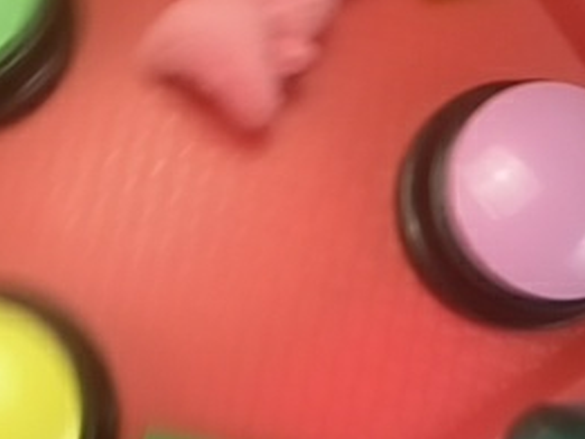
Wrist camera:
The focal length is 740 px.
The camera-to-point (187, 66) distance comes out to 24 cm.
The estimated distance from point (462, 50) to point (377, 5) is 4 cm.
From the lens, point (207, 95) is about 27 cm away.
